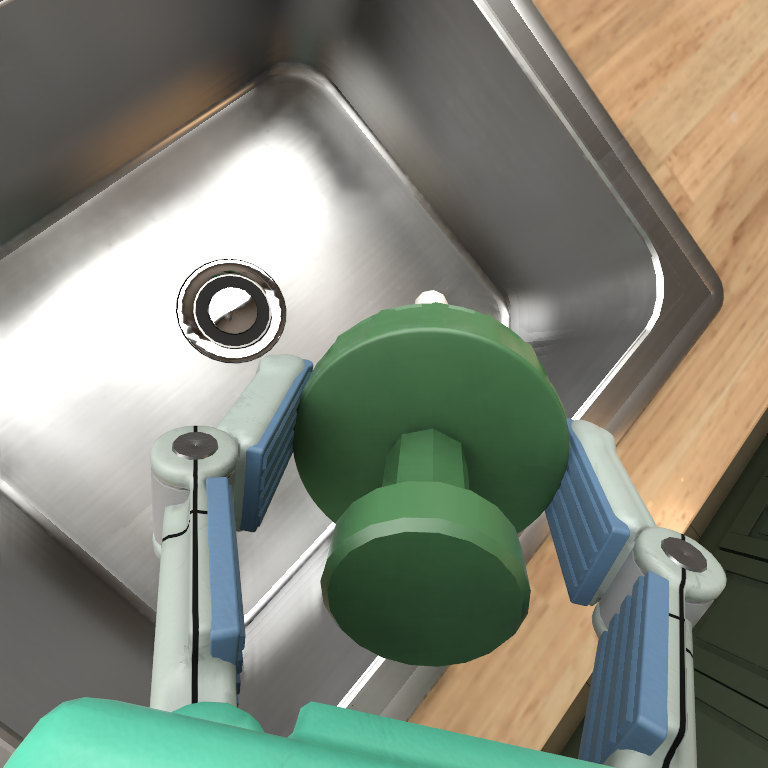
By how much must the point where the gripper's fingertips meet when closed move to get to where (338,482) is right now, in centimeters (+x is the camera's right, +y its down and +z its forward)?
(-2.3, 1.0, 0.0)

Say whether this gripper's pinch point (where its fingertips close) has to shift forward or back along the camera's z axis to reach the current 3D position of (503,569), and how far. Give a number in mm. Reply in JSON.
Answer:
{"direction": "back", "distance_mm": 49}

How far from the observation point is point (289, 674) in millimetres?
318

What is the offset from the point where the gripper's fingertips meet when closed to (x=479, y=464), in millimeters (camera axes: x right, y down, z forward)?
(12, 5, -6)

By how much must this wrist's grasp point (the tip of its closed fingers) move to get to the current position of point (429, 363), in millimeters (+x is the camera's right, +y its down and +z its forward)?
(-1, -20, -17)

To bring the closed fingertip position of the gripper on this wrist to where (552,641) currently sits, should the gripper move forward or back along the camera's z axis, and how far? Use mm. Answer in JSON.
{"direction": "forward", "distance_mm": 189}

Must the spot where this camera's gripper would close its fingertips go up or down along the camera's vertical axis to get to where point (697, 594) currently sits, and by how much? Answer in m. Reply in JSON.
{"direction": "down", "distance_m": 0.021}

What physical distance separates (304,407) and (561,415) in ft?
0.196

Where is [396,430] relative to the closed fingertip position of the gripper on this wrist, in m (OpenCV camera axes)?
(-0.008, -0.004, -0.009)

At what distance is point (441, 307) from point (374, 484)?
0.048 m

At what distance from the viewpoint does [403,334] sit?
4.17 inches

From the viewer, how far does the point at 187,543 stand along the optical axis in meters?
0.075

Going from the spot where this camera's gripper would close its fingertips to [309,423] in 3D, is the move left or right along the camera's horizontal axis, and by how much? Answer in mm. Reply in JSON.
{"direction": "left", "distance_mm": 29}

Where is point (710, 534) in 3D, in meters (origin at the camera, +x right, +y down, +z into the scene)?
(1.053, 0.485, 1.569)

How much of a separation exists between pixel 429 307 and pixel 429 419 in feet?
0.088

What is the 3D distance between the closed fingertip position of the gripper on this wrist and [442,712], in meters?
0.241

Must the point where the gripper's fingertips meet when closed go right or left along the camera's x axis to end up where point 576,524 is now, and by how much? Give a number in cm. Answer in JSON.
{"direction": "right", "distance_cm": 3.1}

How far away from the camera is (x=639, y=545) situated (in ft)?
0.295

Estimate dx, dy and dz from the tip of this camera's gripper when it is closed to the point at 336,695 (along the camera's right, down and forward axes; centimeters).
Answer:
(-3.8, 16.0, 14.8)

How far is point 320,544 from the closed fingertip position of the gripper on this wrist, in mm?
341
